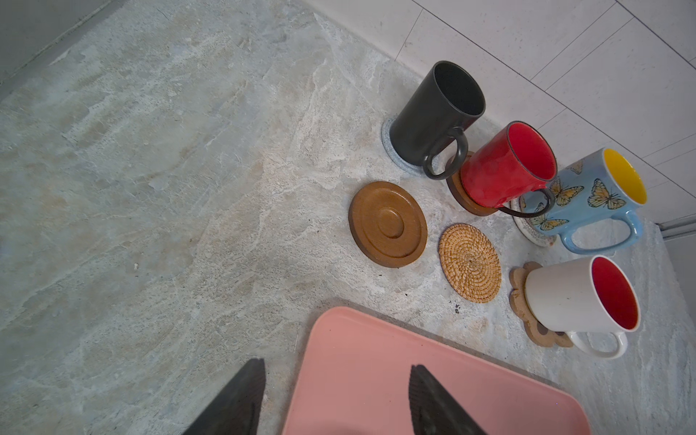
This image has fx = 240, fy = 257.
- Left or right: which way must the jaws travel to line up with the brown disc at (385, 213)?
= right
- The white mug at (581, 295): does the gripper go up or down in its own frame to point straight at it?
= down
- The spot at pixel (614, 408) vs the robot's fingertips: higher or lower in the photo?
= lower
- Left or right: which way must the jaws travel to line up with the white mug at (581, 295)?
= right
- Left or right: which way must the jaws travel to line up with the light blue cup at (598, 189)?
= right
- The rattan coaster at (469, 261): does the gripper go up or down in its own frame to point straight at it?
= down
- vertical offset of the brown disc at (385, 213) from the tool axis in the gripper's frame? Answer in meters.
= 0.038 down
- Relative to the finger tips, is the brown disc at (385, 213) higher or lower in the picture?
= higher
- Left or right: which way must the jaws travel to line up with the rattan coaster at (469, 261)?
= right
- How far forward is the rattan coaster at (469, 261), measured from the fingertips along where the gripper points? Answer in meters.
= 0.228
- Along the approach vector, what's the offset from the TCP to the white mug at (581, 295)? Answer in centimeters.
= 16.3
